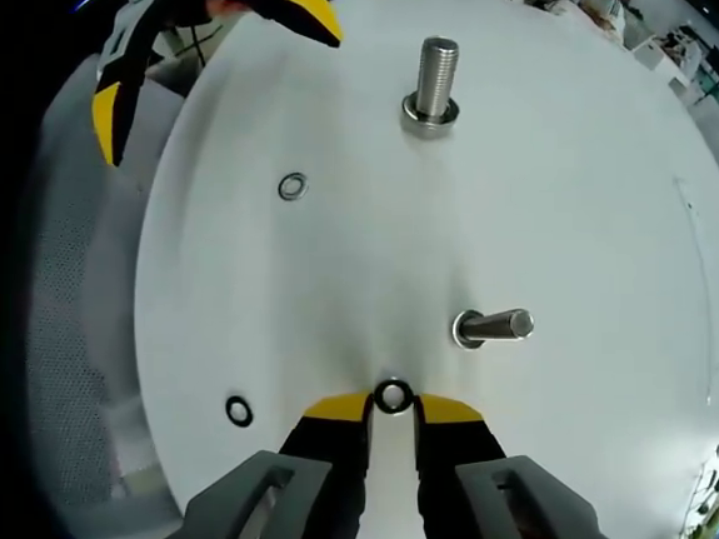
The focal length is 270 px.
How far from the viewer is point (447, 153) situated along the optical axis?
0.483 ft

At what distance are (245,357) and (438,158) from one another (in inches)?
6.29

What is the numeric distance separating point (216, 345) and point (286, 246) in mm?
71

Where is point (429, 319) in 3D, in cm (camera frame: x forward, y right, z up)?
(12.5, 3.4, -2.4)

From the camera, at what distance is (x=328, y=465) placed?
0.060 meters

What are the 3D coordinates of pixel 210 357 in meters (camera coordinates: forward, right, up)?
(0.133, -0.088, -0.050)

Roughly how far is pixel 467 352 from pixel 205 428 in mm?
160

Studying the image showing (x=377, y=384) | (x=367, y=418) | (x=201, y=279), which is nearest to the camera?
(x=367, y=418)

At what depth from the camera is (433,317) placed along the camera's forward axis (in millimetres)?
125

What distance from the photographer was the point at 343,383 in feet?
0.401

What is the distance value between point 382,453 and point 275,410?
0.196ft

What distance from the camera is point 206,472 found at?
11.5 cm

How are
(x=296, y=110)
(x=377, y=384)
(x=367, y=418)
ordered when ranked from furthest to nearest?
(x=296, y=110), (x=377, y=384), (x=367, y=418)

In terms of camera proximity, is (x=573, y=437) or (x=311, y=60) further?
(x=311, y=60)

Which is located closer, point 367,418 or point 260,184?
point 367,418

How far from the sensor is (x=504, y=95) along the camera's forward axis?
0.520 ft

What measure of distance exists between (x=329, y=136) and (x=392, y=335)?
0.423ft

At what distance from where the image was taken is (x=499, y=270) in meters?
0.127

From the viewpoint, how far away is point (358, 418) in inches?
3.07

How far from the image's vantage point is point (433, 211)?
0.138 meters

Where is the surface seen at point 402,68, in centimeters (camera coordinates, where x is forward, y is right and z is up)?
(17.3, 3.1, 16.9)

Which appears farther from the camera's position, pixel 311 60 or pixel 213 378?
pixel 311 60

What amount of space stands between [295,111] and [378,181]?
0.093 metres
